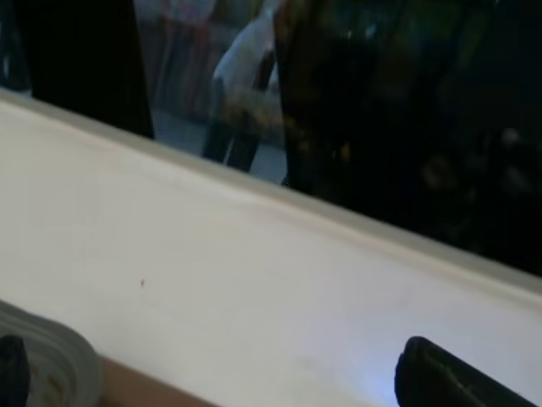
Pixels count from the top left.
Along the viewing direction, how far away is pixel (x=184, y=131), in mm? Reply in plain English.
Along the camera's viewing axis, pixel (x=184, y=131) is 630 mm out.
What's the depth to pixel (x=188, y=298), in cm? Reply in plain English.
In camera coordinates, pixel (x=188, y=298) has a depth of 69.0 cm.
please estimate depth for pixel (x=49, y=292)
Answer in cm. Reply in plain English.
The estimated depth of pixel (x=49, y=292) from the camera is 72.0 cm.
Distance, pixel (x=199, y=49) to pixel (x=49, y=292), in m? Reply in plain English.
The real-world distance between pixel (x=199, y=49) and pixel (x=49, y=292) is approximately 0.469 m.
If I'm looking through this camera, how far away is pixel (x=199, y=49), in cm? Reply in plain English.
Seen from the camera, pixel (x=199, y=49) lies at a depth of 58.9 cm.
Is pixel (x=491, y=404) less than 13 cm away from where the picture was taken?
yes
